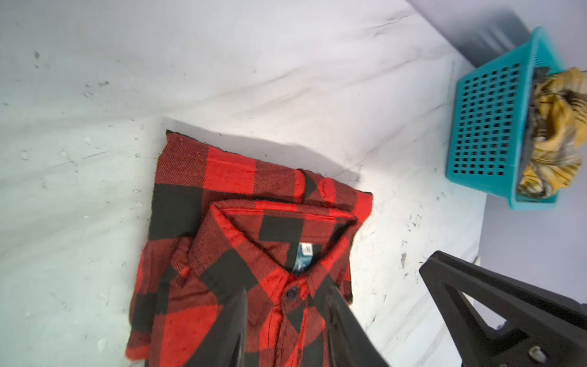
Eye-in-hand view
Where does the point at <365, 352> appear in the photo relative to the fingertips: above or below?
In the photo, the point at <365, 352> is below the fingertips.
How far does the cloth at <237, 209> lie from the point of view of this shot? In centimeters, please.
Roughly 17.3 centimetres.
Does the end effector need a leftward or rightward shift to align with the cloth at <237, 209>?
Left, I think.
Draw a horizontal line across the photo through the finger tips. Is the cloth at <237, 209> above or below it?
The cloth at <237, 209> appears above the finger tips in the photo.
